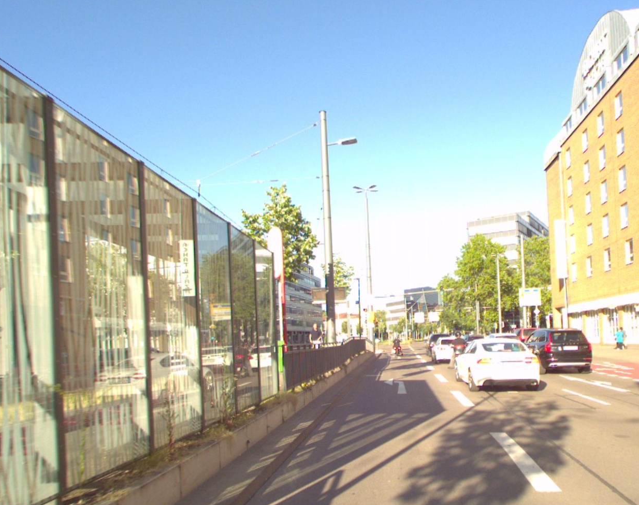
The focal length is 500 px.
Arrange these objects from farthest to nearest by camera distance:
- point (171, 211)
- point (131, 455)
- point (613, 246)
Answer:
point (613, 246)
point (171, 211)
point (131, 455)

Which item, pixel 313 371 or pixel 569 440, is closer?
pixel 569 440

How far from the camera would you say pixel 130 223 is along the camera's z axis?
473 centimetres

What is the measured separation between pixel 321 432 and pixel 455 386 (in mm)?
7659

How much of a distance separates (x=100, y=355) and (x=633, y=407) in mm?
9972

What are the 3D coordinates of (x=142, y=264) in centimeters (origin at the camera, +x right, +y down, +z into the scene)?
(-155, 14, 479)

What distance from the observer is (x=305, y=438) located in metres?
7.29

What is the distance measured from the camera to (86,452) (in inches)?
140

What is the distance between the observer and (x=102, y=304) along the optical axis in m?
4.04

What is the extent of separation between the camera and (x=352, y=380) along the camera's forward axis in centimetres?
1598

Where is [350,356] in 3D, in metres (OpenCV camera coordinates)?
(1.41, 4.50, 21.59)

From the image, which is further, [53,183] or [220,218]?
[220,218]

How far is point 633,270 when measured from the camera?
34.1 metres

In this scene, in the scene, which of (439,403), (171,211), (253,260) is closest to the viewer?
(171,211)

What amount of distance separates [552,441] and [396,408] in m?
4.07

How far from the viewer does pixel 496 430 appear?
7.47m

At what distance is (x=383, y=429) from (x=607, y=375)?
12.8 m

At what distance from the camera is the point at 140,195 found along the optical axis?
4.87m

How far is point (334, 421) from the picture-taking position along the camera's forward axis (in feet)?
28.8

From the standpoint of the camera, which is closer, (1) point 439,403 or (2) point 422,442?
(2) point 422,442

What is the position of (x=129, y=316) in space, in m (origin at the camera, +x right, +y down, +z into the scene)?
(-1.60, 0.57, 4.53)

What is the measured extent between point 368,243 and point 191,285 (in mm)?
38813

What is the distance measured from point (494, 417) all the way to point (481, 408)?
1.20 m
